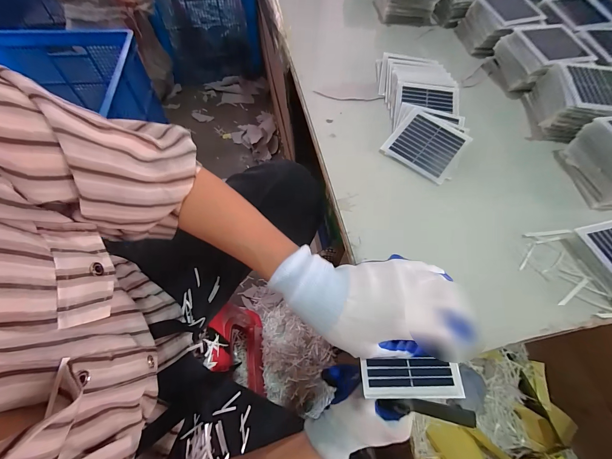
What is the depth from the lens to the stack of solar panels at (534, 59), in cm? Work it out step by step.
Edges: (503, 84), (587, 48)
Real span parallel to the image plane ≈ 15.4 cm
Span in pixels = sqrt((587 - 503)^2 + (84 - 48)^2) = 91 px
Focal length ≈ 270 px
Distance from the camera = focal length * real span / span in pixels = 270 * 15.4 / 91 = 45.7 cm
